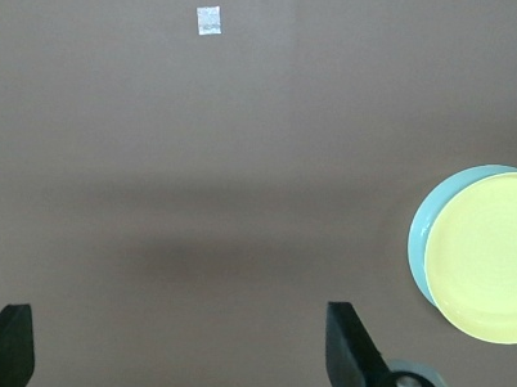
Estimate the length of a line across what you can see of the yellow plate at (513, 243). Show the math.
Real span ≈ 18.4 cm
Edge pixels: (513, 172), (513, 342)
Span in pixels = 342 - 172 = 170 px
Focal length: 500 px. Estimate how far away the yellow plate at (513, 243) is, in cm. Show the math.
Depth = focal length × real span / span in pixels = 500 × 18.4 / 170 = 54.1 cm
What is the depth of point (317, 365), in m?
0.567
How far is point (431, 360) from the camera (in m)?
0.565
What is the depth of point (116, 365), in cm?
57.2
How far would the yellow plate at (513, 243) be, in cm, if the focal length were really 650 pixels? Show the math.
Depth = focal length × real span / span in pixels = 650 × 18.4 / 170 = 70.4 cm
